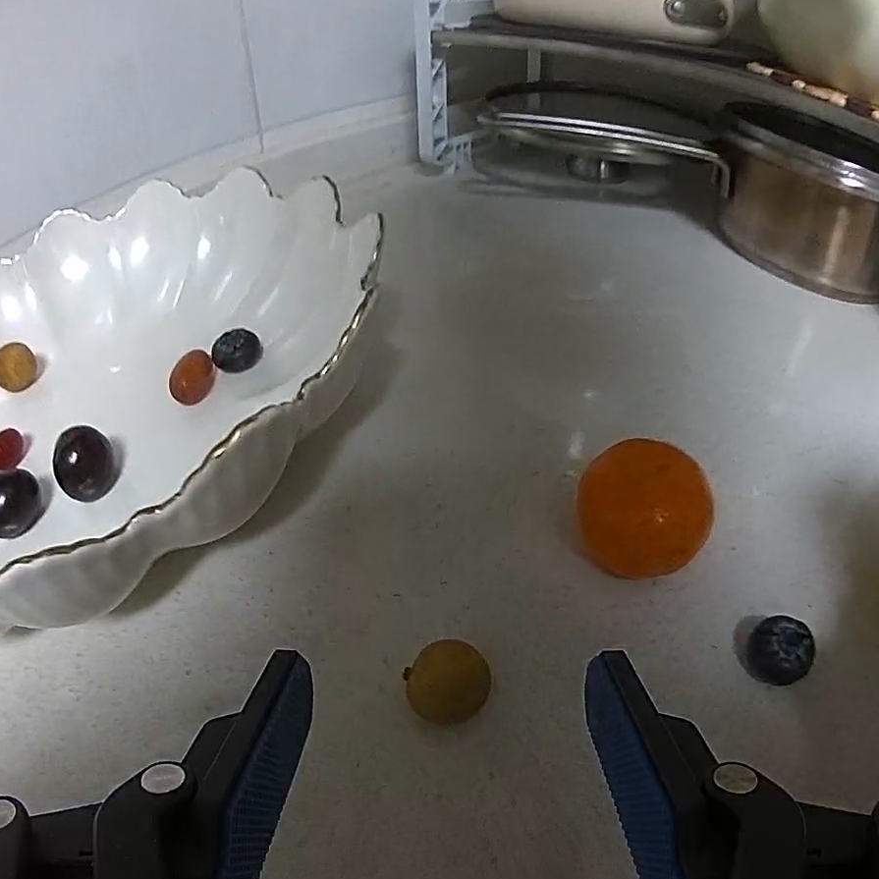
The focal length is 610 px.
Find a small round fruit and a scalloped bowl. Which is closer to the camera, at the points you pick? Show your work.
Small round fruit: at (446, 681), depth ≈ 15.0 cm
Scalloped bowl: at (108, 300), depth ≈ 28.4 cm
Comparison: 15.0 < 28.4
Closer to the camera: small round fruit
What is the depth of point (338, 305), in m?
0.215
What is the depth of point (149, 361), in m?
0.265
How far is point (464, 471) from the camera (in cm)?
22.0
